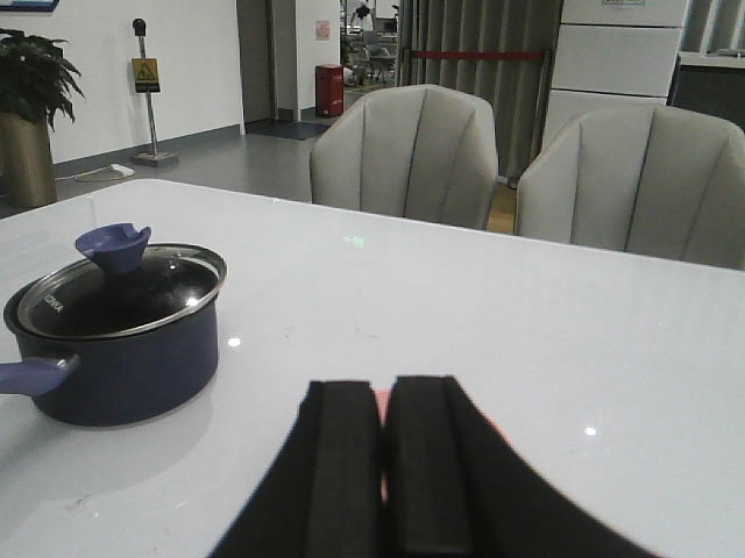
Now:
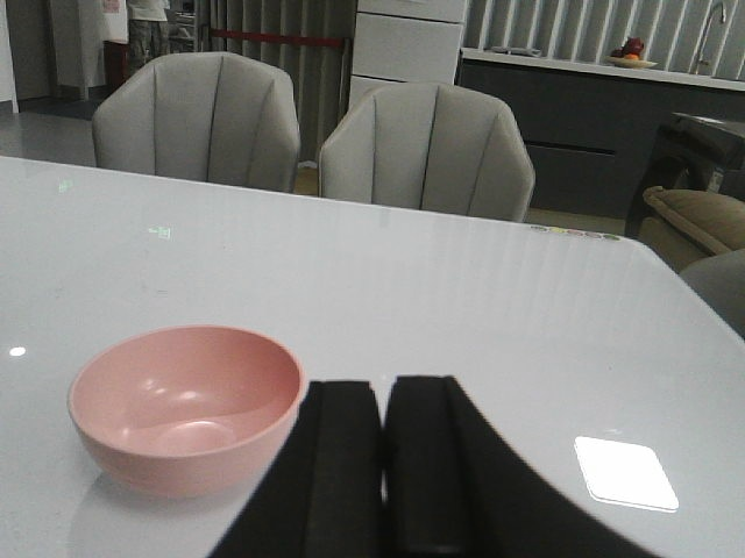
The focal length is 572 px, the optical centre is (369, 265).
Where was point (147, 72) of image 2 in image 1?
[358, 109]
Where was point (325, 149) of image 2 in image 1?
[524, 179]
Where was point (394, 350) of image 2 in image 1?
[603, 423]
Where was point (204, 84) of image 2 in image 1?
[407, 117]
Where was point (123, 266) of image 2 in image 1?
[339, 307]
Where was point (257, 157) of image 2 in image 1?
[454, 187]
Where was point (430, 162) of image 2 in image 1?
[641, 191]
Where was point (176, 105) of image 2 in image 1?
[381, 138]
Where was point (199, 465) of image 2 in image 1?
hidden
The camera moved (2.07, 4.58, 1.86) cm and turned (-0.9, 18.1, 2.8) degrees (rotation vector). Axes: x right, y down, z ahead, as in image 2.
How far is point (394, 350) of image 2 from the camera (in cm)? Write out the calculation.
In image 1: (603, 423)
Lens distortion: small
Without the rotation = (603, 423) rotated by (0.9, -18.1, -2.8) degrees = (417, 396)
Shift in y = 396 - 350 = 46 px
Pixels from centre = 396 - 265 = 131 px
Depth = (focal length · move down - pixels from centre · move ahead) / shift = (572 · 4.58 - 131 · 1.86) / 46 = (2619.76 - 243.66) / 46 = 2376.1 / 46 = 51.7 cm
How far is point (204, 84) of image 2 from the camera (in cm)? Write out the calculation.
In image 1: (407, 117)
Lens distortion: small
Without the rotation = (407, 117) rotated by (0.9, -18.1, -2.8) degrees = (215, 105)
Shift in y = 105 - 84 = 21 px
Pixels from centre = 105 - 265 = -160 px
Depth = (focal length · move down - pixels from centre · move ahead) / shift = (572 · 4.58 - (-160) · 1.86) / 21 = (2619.76 - (-297.6)) / 21 = 2917.36 / 21 = 138.9 cm
